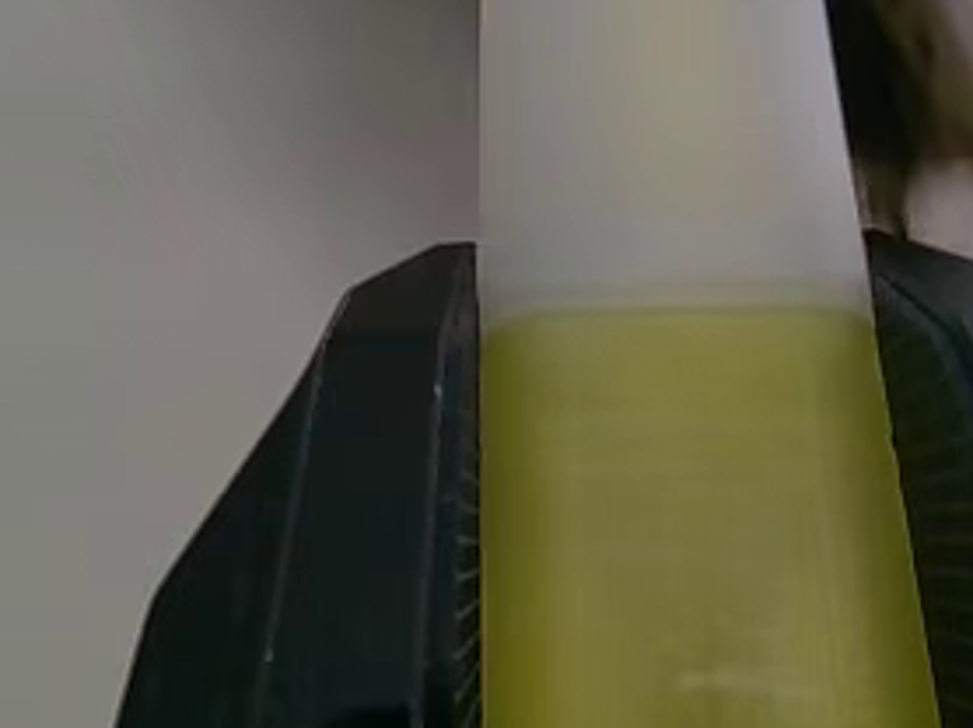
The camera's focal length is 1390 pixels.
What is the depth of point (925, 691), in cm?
7.2
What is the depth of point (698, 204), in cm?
8.6
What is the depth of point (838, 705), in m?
0.07
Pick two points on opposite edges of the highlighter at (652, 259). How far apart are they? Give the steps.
Physical span ≈ 2.4 cm
Edges: (476, 262), (861, 257)
Apparent span = √((861 - 476)² + (262 - 257)²) = 385 px
